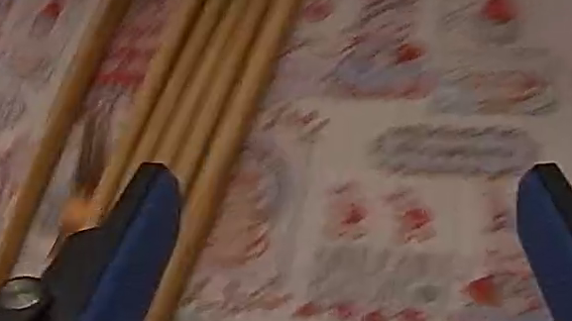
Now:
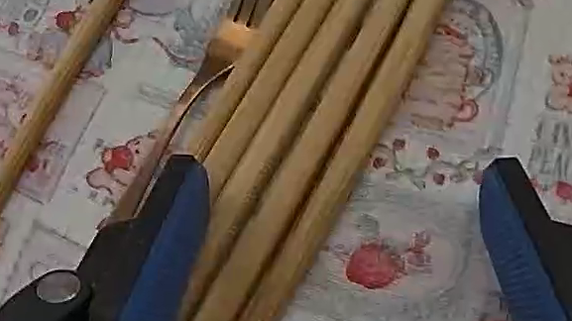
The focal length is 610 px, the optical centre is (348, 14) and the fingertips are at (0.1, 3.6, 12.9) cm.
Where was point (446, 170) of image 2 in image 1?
[241, 301]
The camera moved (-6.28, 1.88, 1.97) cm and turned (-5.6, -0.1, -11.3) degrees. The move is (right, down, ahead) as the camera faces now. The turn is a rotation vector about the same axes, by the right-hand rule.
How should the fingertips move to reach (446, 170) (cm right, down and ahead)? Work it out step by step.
Match in image 1: (241, 301)
Lens distortion: too large to triangulate
Depth ~ 13.3 cm
Right of the camera = (x - centre x) * depth / focal length = (446 - 348) * 13.3 / 610 = 2.1 cm
Down from the camera = (y - centre y) * depth / focal length = (170 - 14) * 13.3 / 610 = 3.4 cm
From the fingertips = (right, down, depth) - fingertips = (2.1, 3.4, 13.3) - (0.1, 3.6, 12.9) = (2.0, -0.2, 0.4) cm
Between the fingers? maybe
